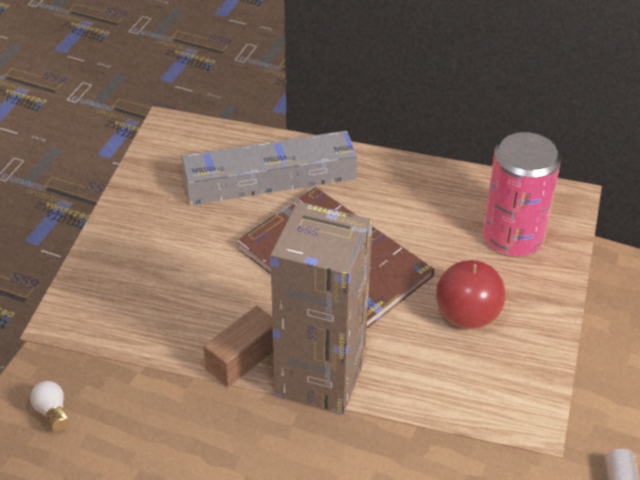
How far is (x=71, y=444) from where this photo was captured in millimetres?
1091

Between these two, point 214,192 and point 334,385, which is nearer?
point 334,385

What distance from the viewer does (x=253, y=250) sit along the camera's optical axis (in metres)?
1.246

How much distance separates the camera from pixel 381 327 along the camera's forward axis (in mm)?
1189

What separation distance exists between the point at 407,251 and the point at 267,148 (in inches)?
8.01

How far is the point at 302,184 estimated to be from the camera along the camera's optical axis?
4.353 ft

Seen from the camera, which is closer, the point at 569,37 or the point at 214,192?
the point at 214,192

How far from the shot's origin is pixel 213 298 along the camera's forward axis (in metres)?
1.215

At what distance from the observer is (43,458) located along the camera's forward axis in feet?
3.544

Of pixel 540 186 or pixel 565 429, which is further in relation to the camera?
pixel 540 186

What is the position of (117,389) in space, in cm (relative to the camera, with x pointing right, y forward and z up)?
(-19.3, 113.5, -14.2)

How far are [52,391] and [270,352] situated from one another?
21.0 centimetres

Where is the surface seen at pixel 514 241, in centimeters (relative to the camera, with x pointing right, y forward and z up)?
(20.2, 123.8, -0.2)

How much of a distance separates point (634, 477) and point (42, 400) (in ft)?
1.756

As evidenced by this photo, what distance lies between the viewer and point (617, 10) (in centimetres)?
141.6

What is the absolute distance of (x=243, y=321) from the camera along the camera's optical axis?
1.143 meters

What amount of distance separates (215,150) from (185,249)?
0.416 ft
